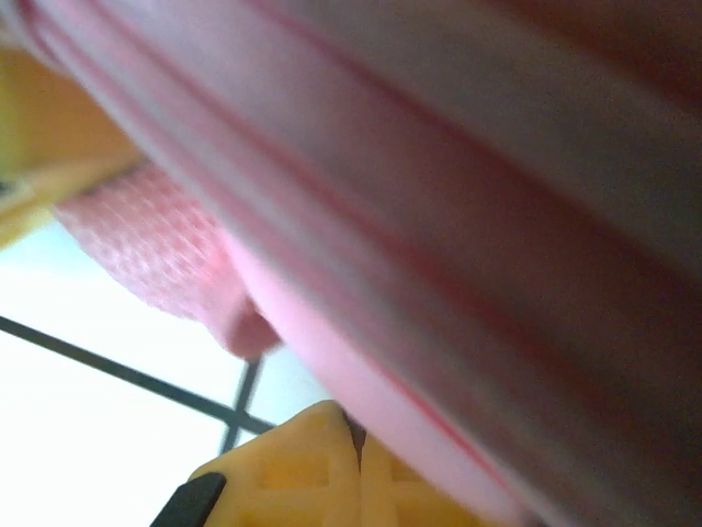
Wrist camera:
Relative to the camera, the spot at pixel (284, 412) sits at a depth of 4 in.
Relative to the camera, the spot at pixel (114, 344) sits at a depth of 5 in.
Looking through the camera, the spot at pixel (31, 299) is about 5 in away.
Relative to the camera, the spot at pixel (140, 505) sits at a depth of 4 in.
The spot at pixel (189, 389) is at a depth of 4 in.
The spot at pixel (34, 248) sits 5 in from the camera.
